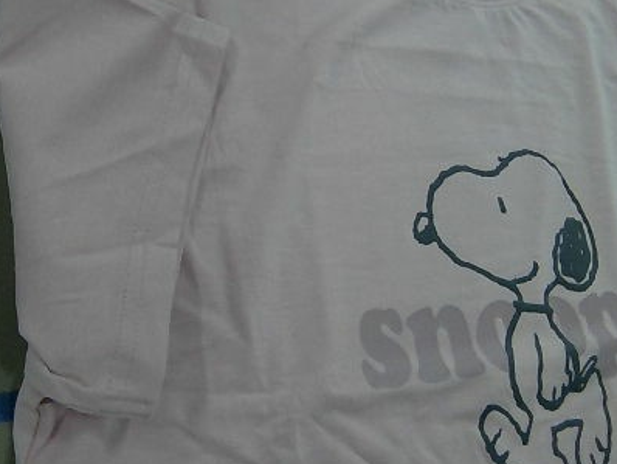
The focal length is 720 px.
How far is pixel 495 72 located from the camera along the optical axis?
16.18 inches

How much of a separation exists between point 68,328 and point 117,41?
0.413ft

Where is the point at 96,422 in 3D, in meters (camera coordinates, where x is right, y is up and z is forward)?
(-0.078, -0.071, 0.265)

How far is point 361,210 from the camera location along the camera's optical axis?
34.5 centimetres

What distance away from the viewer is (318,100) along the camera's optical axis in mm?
347

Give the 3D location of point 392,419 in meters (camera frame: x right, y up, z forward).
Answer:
(0.037, -0.083, 0.329)

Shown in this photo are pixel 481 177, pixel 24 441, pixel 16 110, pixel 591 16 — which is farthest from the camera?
pixel 591 16

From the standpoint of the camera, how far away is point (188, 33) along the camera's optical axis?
318 millimetres

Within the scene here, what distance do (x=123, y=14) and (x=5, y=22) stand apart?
0.165 ft

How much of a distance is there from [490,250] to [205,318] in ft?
0.530

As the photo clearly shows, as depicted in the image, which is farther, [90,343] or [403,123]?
[403,123]

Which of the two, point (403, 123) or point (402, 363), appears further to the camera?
point (403, 123)

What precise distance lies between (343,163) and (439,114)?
70 mm

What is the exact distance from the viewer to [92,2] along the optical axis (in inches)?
11.76

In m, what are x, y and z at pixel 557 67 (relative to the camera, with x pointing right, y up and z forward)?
(0.146, 0.098, 0.437)

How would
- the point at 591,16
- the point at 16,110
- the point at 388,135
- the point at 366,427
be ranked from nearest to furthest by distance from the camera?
1. the point at 16,110
2. the point at 366,427
3. the point at 388,135
4. the point at 591,16

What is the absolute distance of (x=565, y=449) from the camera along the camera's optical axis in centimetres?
37.4

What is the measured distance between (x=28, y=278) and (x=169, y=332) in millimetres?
60

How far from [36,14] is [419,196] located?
198mm

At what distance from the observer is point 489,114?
1.317ft

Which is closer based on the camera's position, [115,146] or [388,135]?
[115,146]

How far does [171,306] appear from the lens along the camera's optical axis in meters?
0.278

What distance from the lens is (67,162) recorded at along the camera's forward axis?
0.277 metres
